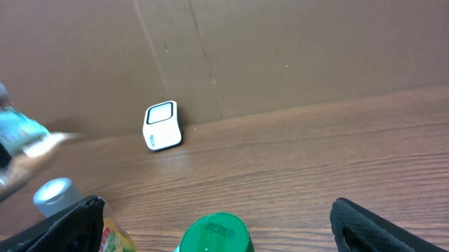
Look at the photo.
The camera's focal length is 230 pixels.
the green-lidded jar near [217, 234] position wrt fingertips = left: 5 mm, down: 108 mm, forward: 77 mm
